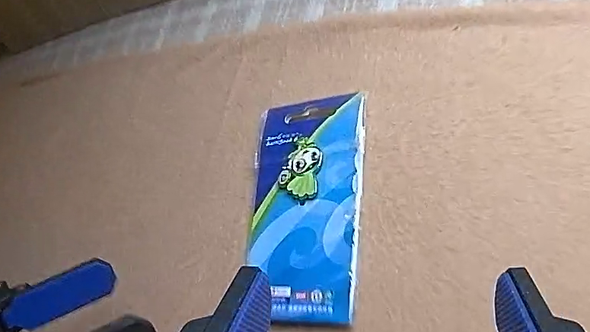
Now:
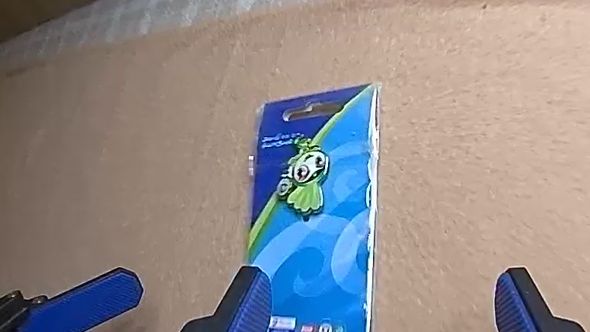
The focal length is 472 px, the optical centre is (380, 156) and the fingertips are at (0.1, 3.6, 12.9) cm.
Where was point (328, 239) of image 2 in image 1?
[320, 220]
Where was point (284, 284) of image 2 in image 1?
[281, 259]
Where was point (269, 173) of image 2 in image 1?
[271, 166]
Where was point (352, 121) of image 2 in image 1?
[343, 123]
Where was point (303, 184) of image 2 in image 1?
[300, 174]
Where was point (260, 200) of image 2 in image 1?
[263, 189]
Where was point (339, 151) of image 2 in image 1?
[331, 147]
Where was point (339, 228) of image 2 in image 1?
[330, 210]
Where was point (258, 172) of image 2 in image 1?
[262, 166]
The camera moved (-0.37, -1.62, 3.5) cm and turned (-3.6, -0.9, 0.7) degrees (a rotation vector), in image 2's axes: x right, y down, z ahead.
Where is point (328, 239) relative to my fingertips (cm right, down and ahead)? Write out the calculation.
In image 1: (320, 220)
Lens distortion: small
Without the rotation = (320, 220) rotated by (3.6, 0.9, -0.7) degrees = (328, 191)
Shift in y = 191 - 239 = -48 px
Pixels from centre = 191 - 156 = 35 px
Depth = (focal length × move down - pixels from centre × move ahead) / shift = (472 × (-1.62) - 35 × 3.5) / (-48) = (-764.64 - 122.5) / (-48) = -887.14 / (-48) = 18.5 cm
Right of the camera = (x - centre x) × depth / focal length = (328 - 380) × 18.5 / 472 = -2.0 cm
Down from the camera = (y - centre y) × depth / focal length = (239 - 156) × 18.5 / 472 = 3.3 cm
Offset = (right, down, depth) - fingertips = (-2.0, 3.3, 18.5) - (0.1, 3.6, 12.9) = (-2.1, -0.3, 5.6) cm
Between the fingers? no
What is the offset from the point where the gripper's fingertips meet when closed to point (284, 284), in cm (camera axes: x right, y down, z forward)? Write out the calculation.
In image 1: (281, 259)
Lens distortion: small
Without the rotation = (281, 259) rotated by (3.6, 0.9, -0.7) degrees = (291, 229)
Shift in y = 229 - 284 = -55 px
Pixels from centre = 229 - 156 = 73 px
Depth = (focal length × move down - pixels from centre × move ahead) / shift = (472 × (-1.62) - 73 × 3.5) / (-55) = (-764.64 - 255.5) / (-55) = -1020.14 / (-55) = 18.5 cm
Right of the camera ≈ -3.9 cm
Down from the camera ≈ 5.2 cm
Offset = (right, down, depth) - fingertips = (-3.9, 5.2, 18.5) - (0.1, 3.6, 12.9) = (-4.0, 1.6, 5.6) cm
Between the fingers? no
